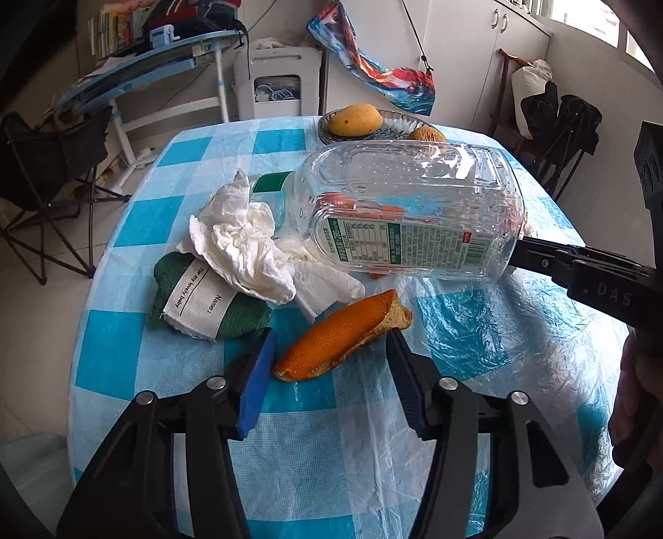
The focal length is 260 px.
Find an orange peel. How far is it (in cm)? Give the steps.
Position in the image: (344, 336)
Edge pixels: (327, 316), (349, 355)
Size in pixels = √((349 - 327)² + (355 - 316)²) = 45 px
True size ≈ 2.1 cm
Distance = focal length · true size / size in pixels = 260 · 2.1 / 45 = 12.1 cm
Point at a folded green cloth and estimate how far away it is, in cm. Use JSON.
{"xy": [199, 302], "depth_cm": 11.0}
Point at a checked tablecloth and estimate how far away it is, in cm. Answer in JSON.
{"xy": [315, 456], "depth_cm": 9.3}
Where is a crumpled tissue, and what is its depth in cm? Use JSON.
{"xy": [244, 244], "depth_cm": 10.7}
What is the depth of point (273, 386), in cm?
11.2
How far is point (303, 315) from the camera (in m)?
0.125
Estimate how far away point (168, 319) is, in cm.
10.9
